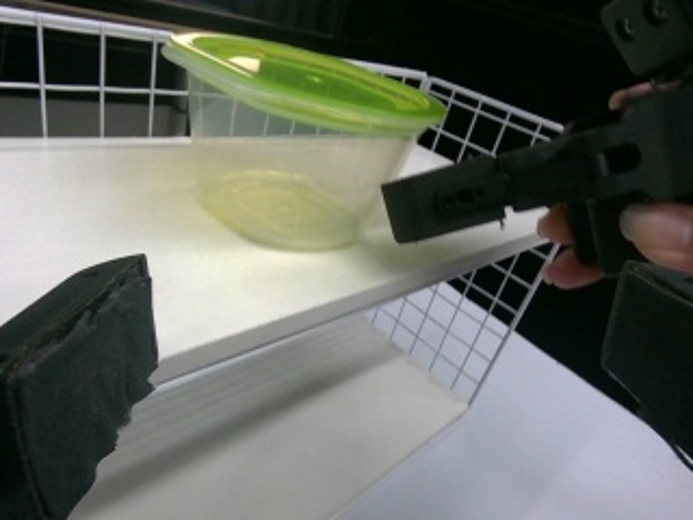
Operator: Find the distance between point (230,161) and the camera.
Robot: 6.6 inches.
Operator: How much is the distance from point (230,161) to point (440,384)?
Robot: 12.8 inches.
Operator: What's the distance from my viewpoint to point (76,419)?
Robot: 2.5 inches.
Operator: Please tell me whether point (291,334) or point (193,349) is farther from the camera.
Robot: Point (291,334).
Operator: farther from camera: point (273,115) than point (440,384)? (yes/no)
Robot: No.
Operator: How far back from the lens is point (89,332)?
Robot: 2.6 inches.
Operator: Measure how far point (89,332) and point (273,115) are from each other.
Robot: 4.1 inches.
